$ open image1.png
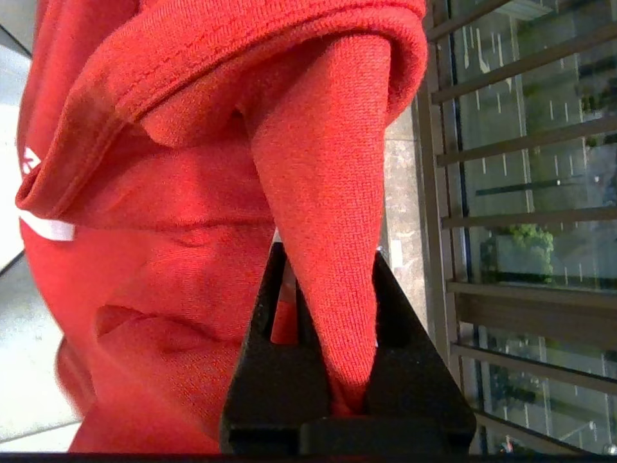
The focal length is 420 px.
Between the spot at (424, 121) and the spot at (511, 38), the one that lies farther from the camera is the spot at (424, 121).
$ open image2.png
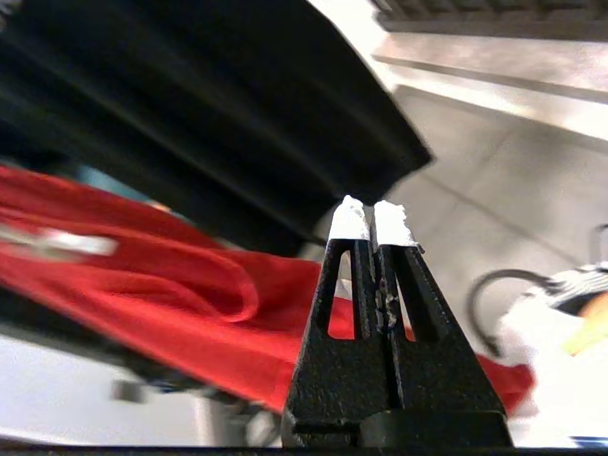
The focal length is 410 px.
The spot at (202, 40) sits 47.6 cm from the camera.
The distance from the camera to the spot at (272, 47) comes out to 48.9 cm.
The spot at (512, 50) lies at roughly 90.0 cm from the camera.
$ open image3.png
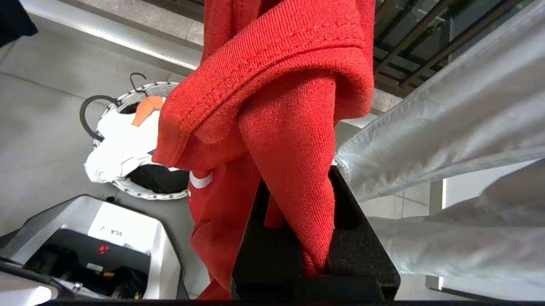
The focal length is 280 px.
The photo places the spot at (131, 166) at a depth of 72.9 cm.
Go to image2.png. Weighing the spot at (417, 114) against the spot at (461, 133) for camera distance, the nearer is the spot at (461, 133).
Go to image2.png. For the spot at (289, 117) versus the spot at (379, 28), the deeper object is the spot at (379, 28).
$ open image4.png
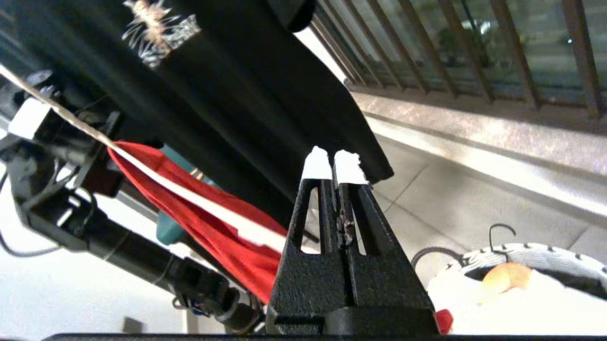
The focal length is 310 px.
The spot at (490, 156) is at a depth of 91.9 cm.
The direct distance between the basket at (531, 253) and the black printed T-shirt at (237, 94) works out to 66.0 cm.
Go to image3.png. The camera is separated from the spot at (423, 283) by 104.0 cm.
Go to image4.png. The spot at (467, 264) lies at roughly 67.0 cm from the camera.
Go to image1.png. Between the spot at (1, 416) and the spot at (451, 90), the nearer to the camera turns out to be the spot at (1, 416).
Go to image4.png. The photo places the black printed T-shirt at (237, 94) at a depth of 59.5 cm.
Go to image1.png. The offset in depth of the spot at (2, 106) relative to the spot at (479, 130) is -24.1 cm.
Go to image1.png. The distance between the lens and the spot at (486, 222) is 80.6 cm.
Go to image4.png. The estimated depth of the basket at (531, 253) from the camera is 59.7 cm.
